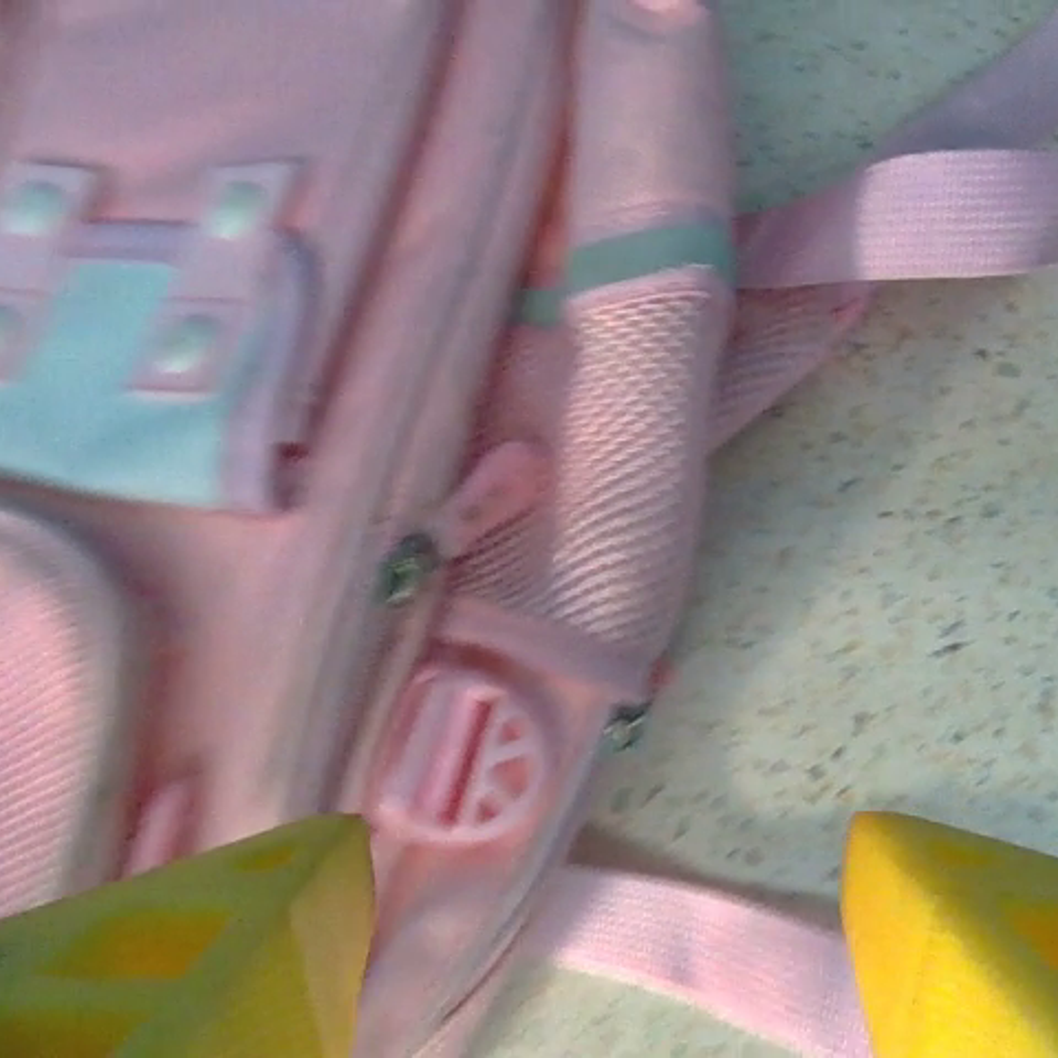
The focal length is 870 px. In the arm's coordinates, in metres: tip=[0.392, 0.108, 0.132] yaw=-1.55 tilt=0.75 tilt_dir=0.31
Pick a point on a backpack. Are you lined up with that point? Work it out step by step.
Backpack: at (190, 563)
Spot straight below the gripper: (734, 804)
Offset right in the image: about -0.095 m
Offset up in the image: about 0.048 m
Image right, in the arm's axes = (cos(yaw), sin(yaw)) = (cos(-1.55), sin(-1.55)) = (0.021, -1.000)
Image up, in the arm's axes = (-sin(yaw), cos(yaw)) = (1.000, 0.021)
Move = offset right * image right + offset up * image up = -0.095 * (0.021, -1.000) + 0.048 * (1.000, 0.021) = (0.046, 0.096) m
Goal = tip + move = (0.392, 0.108) + (0.046, 0.096) = (0.438, 0.204) m
Length of the move = sqrt(0.046^2 + 0.096^2) = 0.106 m
Lined up (within 0.02 m)? 0.106 >= 0.02, so no
